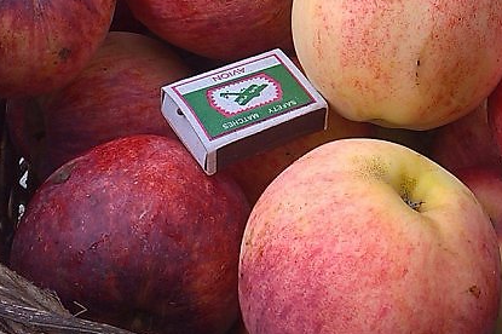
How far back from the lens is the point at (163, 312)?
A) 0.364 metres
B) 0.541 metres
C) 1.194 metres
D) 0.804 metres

B

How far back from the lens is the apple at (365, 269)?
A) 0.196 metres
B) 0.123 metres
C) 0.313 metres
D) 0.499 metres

D

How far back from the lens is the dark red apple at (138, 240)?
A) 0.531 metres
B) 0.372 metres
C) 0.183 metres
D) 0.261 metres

A

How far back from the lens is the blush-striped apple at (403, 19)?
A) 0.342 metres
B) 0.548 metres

B

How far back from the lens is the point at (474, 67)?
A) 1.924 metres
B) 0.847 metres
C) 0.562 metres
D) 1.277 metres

C

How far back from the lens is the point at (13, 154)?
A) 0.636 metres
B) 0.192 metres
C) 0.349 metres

A

